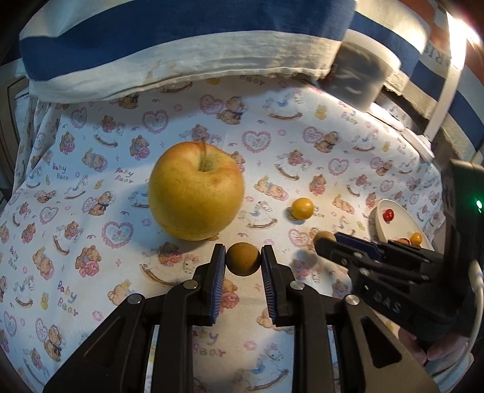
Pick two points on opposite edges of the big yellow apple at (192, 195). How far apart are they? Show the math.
Physical span ≈ 8.7 cm
Edges: (172, 235), (217, 147)
Apparent span = sqrt((217 - 172)^2 + (235 - 147)^2) = 99 px
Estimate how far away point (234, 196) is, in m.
0.15
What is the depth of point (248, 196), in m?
0.24
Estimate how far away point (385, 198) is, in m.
0.29
